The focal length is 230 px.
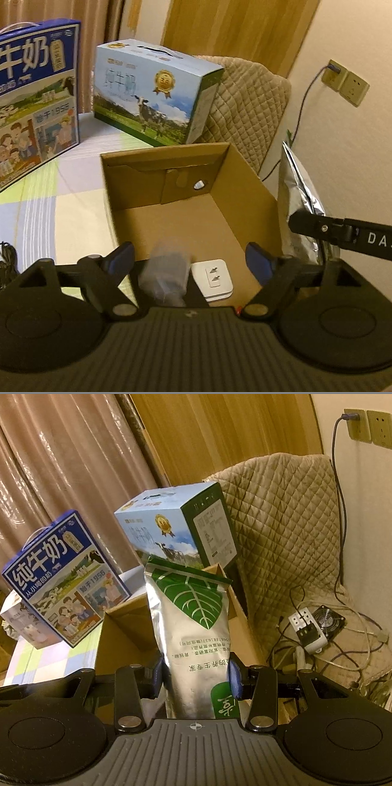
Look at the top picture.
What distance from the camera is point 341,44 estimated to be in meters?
0.48

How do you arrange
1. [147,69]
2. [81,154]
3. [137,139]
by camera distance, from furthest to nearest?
[137,139] → [81,154] → [147,69]

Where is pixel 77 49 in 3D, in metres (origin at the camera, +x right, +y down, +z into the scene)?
(-0.208, -0.257, 0.295)

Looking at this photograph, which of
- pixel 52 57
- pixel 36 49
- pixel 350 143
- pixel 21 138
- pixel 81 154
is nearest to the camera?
pixel 36 49

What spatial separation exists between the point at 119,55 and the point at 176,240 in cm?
39.0

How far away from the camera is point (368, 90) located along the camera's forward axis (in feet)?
1.51

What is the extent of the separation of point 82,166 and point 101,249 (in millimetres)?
188

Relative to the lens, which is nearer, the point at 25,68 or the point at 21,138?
the point at 25,68

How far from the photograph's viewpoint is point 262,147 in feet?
2.77

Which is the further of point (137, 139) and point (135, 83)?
point (137, 139)

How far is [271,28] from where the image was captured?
53.2 centimetres

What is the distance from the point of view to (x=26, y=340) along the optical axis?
0.04 meters

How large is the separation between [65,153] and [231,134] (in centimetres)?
52.5

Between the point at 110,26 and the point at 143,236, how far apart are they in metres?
1.22

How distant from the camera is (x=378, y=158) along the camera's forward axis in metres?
0.49

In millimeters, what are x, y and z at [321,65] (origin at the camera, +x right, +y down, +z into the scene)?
(427, -438, 580)

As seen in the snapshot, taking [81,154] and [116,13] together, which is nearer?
[81,154]

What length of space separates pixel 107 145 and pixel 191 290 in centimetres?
37.1

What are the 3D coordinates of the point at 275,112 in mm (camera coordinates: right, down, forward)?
(293, -304, 750)

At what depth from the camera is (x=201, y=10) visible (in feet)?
1.42

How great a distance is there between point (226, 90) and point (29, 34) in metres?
0.54

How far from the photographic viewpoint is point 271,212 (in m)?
0.31

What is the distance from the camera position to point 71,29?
253mm
